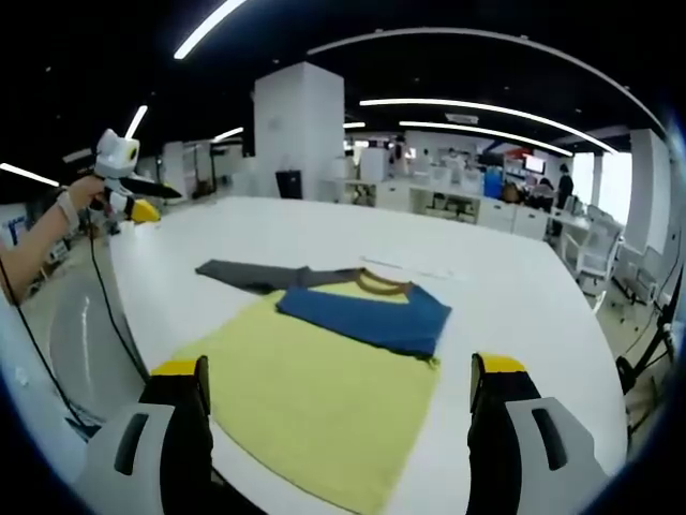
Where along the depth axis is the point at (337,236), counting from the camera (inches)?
Approximately 31.9in

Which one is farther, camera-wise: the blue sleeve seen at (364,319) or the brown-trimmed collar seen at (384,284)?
The brown-trimmed collar

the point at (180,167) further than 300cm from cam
Yep

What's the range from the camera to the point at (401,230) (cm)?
Approximately 86.9cm

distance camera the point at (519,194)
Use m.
Approximately 1.742m

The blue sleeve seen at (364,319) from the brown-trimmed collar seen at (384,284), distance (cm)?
Approximately 12.9cm

